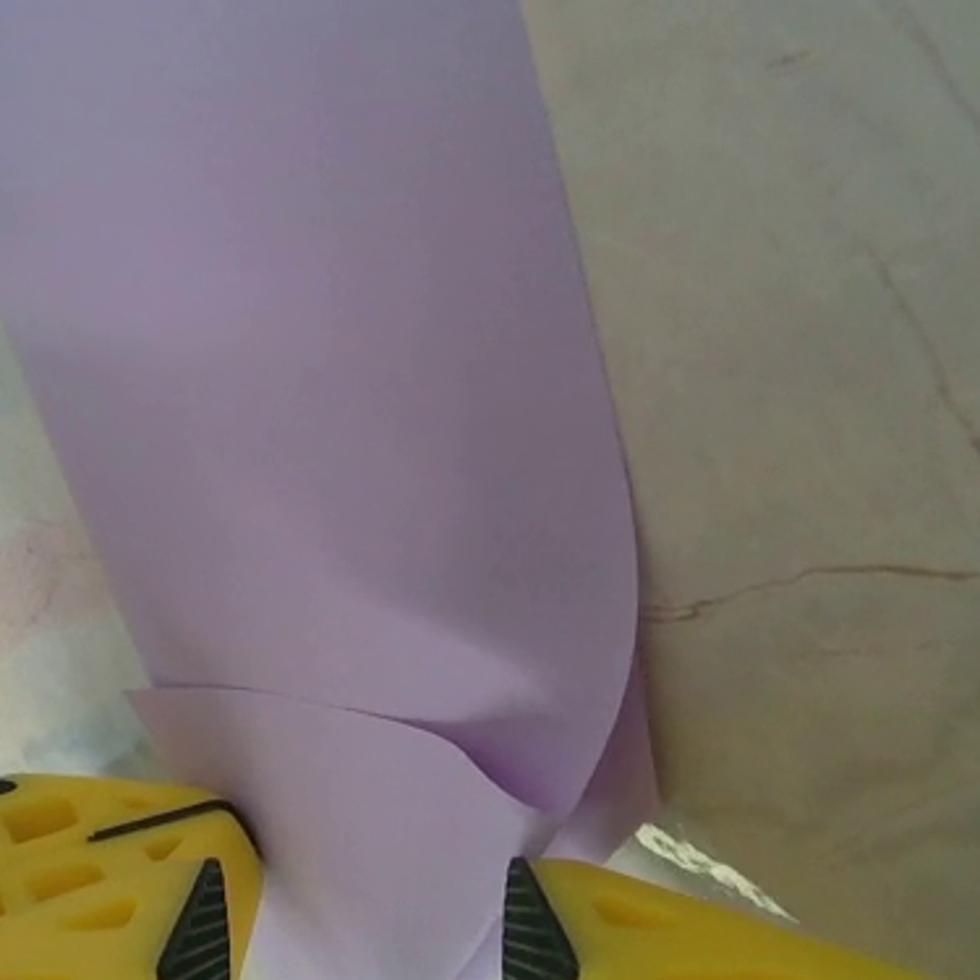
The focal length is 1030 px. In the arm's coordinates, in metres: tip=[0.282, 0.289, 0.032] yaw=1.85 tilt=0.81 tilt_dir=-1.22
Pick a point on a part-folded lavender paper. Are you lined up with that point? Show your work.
Part-folded lavender paper: pixel (241, 134)
Going straight down, the gripper lands at: (516, 790)
Error right in the picture: about -0.038 m
Error up in the picture: about 0.061 m
Picture right, in the arm's axes = (cos(yaw), sin(yaw)) = (cos(1.85), sin(1.85)) = (-0.276, 0.961)
Picture up, in the arm's axes = (-sin(yaw), cos(yaw)) = (-0.961, -0.276)
Move = error right * picture right + error up * picture up = -0.038 * (-0.276, 0.961) + 0.061 * (-0.961, -0.276) = (-0.048, -0.053) m
Goal = tip + move = (0.282, 0.289) + (-0.048, -0.053) = (0.234, 0.236) m
Length of the move = sqrt((-0.048)^2 + (-0.053)^2) = 0.072 m
Lined up (within 0.02 m)? 0.072 >= 0.02, so no
